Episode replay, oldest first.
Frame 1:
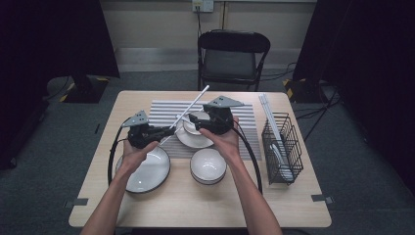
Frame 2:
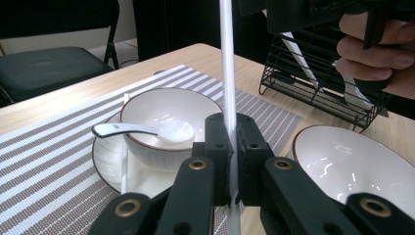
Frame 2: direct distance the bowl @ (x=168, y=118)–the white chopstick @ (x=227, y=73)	197 mm
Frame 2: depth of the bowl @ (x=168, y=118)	284 mm
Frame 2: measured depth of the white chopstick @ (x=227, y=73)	97 mm
